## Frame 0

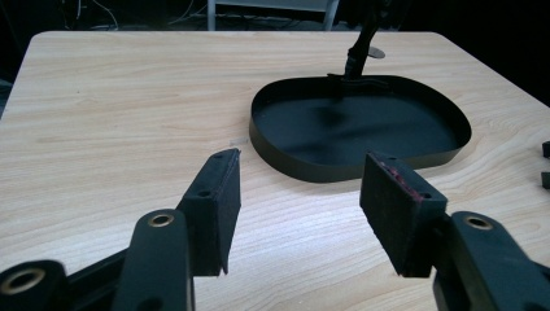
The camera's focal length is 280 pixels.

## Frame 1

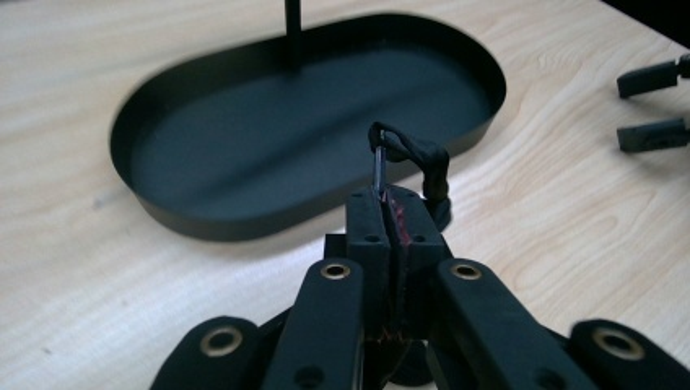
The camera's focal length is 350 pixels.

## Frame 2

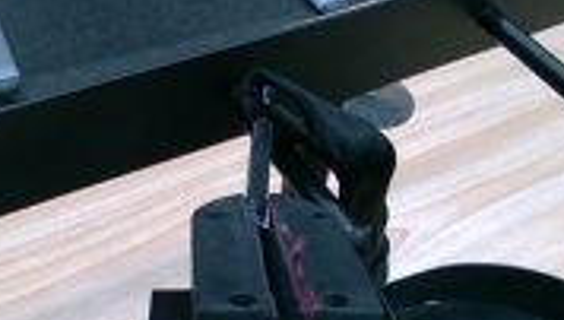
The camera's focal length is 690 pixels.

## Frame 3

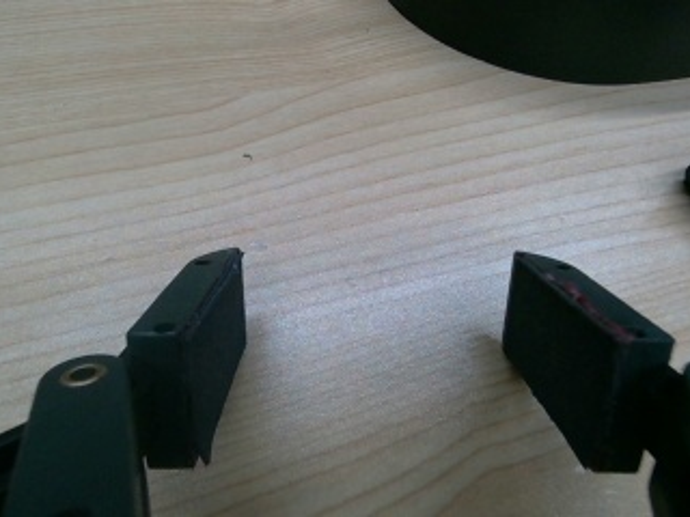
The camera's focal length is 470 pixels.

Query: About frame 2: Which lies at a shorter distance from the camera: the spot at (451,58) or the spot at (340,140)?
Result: the spot at (340,140)
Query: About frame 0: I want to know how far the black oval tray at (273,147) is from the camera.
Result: 11.3 inches
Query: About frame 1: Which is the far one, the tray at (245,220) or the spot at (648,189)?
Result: the spot at (648,189)
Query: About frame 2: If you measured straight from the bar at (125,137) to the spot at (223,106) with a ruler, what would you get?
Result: 0.8 inches
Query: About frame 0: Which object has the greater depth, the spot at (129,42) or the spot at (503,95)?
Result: the spot at (503,95)
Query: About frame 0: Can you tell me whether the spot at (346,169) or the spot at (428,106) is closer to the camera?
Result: the spot at (346,169)
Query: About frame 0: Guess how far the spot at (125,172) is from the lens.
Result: 10.7 inches
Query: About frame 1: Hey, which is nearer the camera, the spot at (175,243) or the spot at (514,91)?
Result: the spot at (175,243)
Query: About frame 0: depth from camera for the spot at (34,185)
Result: 9.7 inches
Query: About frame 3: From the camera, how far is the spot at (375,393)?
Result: 4.0 inches
